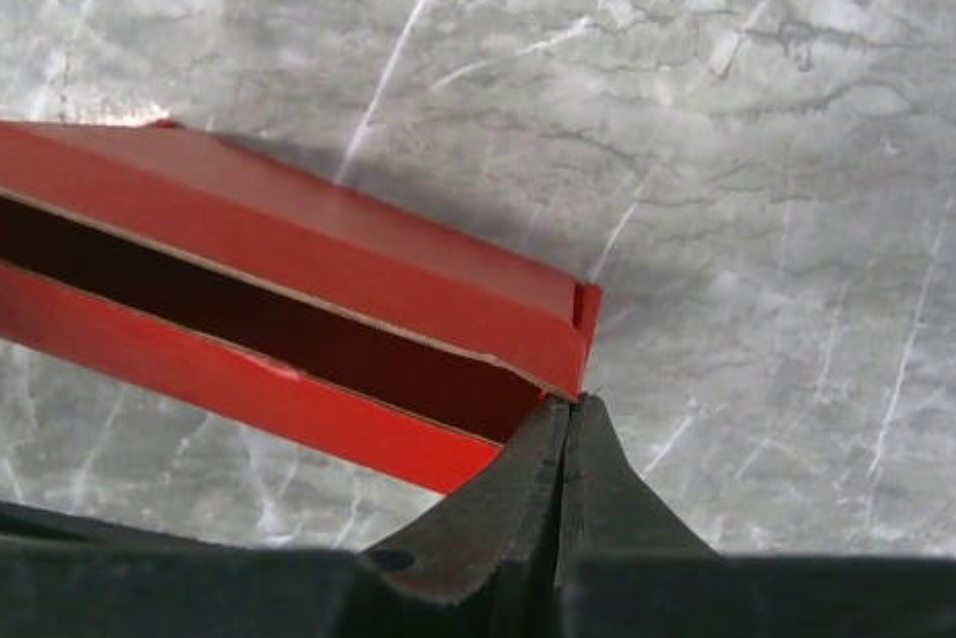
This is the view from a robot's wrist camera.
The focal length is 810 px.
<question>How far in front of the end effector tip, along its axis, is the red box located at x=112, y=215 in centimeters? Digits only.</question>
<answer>2.5</answer>
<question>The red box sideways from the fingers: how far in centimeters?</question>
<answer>left: 8.3</answer>
